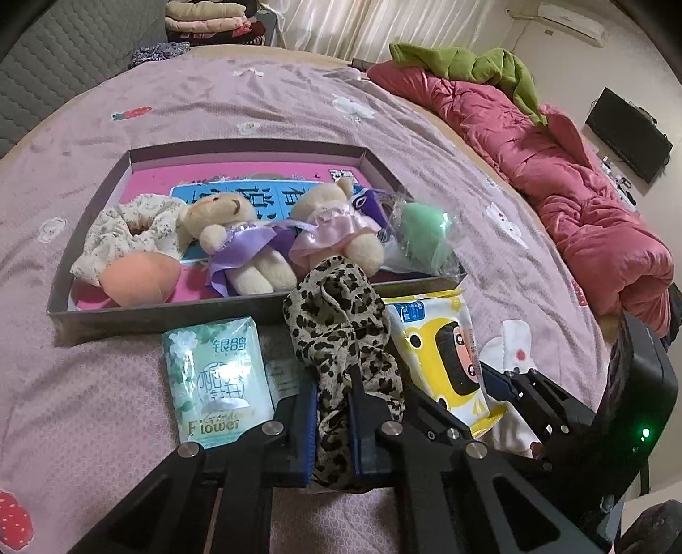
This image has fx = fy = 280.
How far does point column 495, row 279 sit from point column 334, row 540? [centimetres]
~30.4 cm

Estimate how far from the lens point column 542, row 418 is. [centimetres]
~12.6 cm

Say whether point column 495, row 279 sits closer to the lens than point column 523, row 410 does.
no

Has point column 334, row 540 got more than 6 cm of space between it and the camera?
yes

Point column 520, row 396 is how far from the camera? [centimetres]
~15.1 cm

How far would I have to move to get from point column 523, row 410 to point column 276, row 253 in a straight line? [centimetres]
~20.2 cm

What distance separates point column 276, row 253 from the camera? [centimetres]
~17.2 cm

